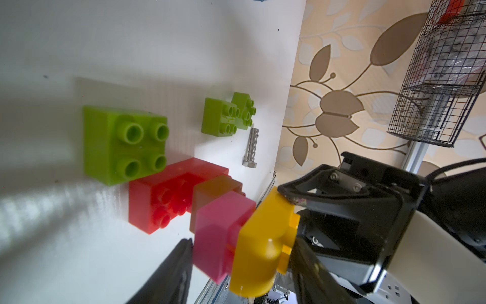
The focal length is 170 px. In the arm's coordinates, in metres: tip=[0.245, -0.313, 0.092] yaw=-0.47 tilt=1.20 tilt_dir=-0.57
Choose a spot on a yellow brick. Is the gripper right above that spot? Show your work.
Yellow brick: pixel (263, 242)
Going straight down, the gripper lands at: (169, 217)
Offset right in the picture ~ -0.005 m, after correcting for the viewing angle (in raw pixels, the point is right of the landing spot)
Offset up in the picture ~ 0.019 m, after correcting for the viewing angle (in raw pixels, the point is below the landing spot)
Picture right, in the arm's axes = (cos(yaw), sin(yaw)) = (cos(-0.47), sin(-0.47)) = (0.892, -0.453)
Picture up, in the arm's axes = (-sin(yaw), cos(yaw)) = (0.453, 0.892)
Move = offset right * picture right + offset up * picture up = -0.005 * (0.892, -0.453) + 0.019 * (0.453, 0.892) = (0.004, 0.019) m
Goal = tip + move = (0.245, -0.313) + (0.004, 0.019) = (0.249, -0.294) m
Length of the move = sqrt(0.004**2 + 0.019**2) = 0.019 m
Lined up (within 0.02 m)? 0.019 < 0.02, so yes
